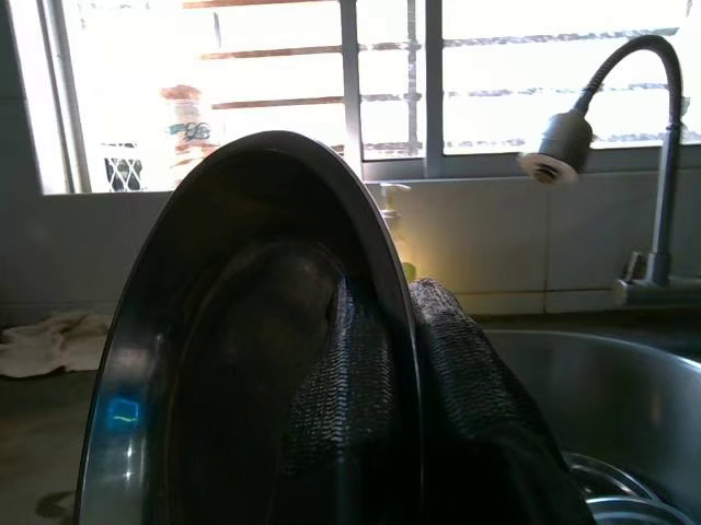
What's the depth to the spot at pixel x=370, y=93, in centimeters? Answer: Approximately 68.1 cm
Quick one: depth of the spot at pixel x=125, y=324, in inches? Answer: Approximately 8.1 in
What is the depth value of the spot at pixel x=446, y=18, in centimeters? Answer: Approximately 64.7 cm
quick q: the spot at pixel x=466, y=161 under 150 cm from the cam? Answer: Yes
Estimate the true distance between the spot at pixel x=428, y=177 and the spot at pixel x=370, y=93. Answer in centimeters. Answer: Approximately 15.8 cm
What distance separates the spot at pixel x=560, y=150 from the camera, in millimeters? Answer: Approximately 360 mm
